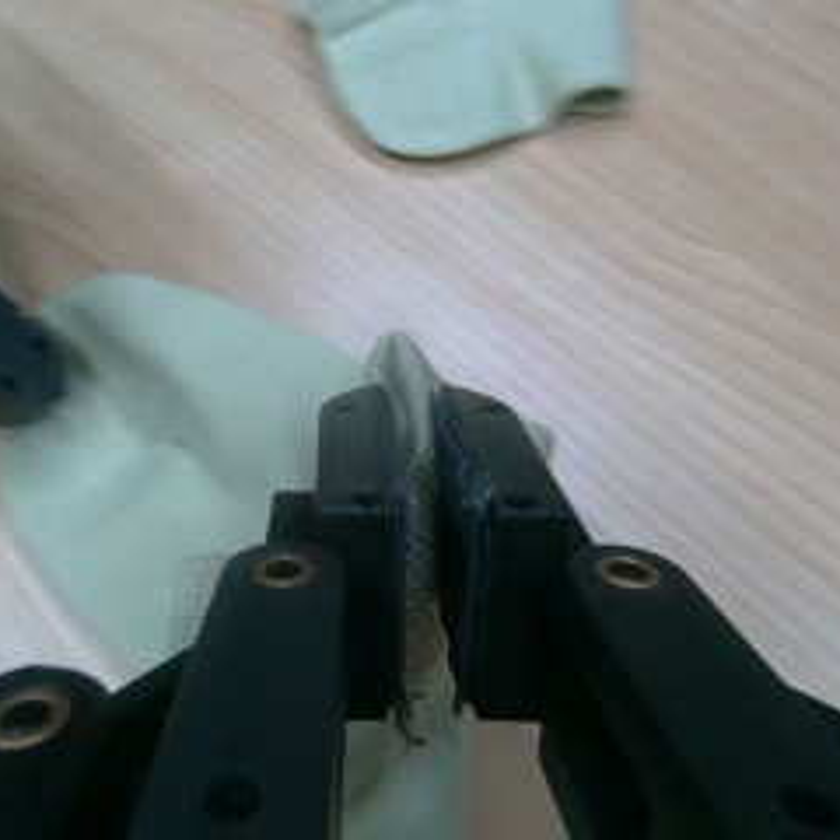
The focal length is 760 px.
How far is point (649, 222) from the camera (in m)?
0.20
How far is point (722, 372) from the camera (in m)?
0.17
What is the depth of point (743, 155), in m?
0.20
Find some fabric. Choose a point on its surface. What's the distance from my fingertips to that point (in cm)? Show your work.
Where the fingertips would meet: at (395, 463), depth ≈ 11.2 cm
Fabric: at (463, 75), depth ≈ 22.0 cm
Forward = object depth − fingertip depth = 22.0 − 11.2 = 10.8 cm
Right of the fingertips ≈ 2.9 cm
Down from the fingertips ≈ -10.6 cm
Total distance = √(forward² + right² + down²) = √(10.8² + 2.9² + (-10.6)²) = 15.4 cm
